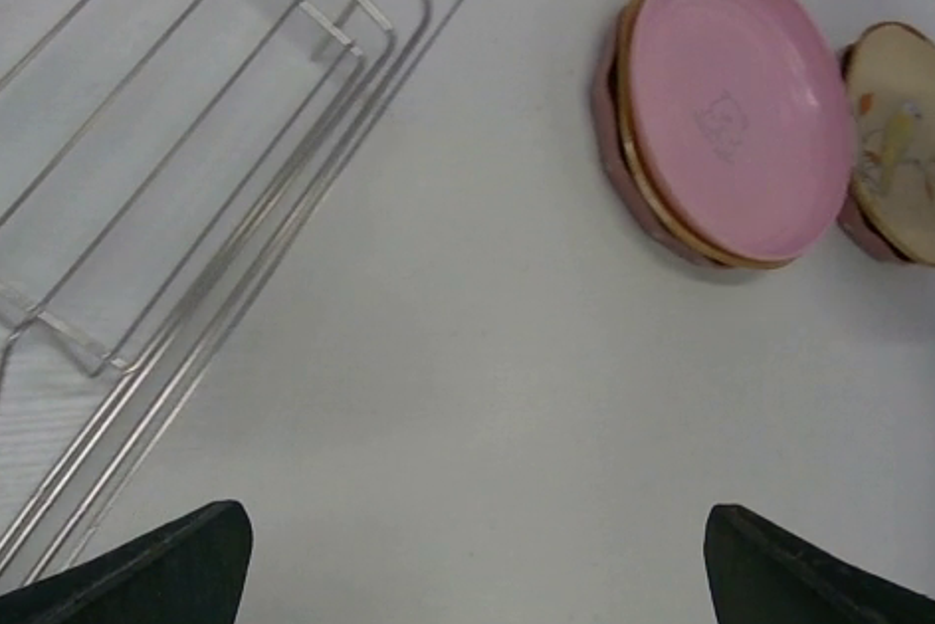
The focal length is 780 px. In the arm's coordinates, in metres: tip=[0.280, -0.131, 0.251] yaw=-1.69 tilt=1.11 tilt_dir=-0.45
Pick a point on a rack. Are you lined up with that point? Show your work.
Rack: pixel (119, 123)
Where the gripper would land if it went straight down: (211, 523)
Gap right in the image ≈ -0.049 m
Gap up in the image ≈ 0.173 m
Image right, in the arm's axes = (cos(yaw), sin(yaw)) = (cos(-1.69), sin(-1.69)) = (-0.119, -0.993)
Image up, in the arm's axes = (-sin(yaw), cos(yaw)) = (0.993, -0.119)
Move = gap right * image right + gap up * image up = -0.049 * (-0.119, -0.993) + 0.173 * (0.993, -0.119) = (0.178, 0.028) m
Goal = tip + move = (0.280, -0.131) + (0.178, 0.028) = (0.458, -0.103) m
Length of the move = sqrt(0.178^2 + 0.028^2) = 0.180 m
Lined up (within 0.02 m)? 0.180 >= 0.02, so no
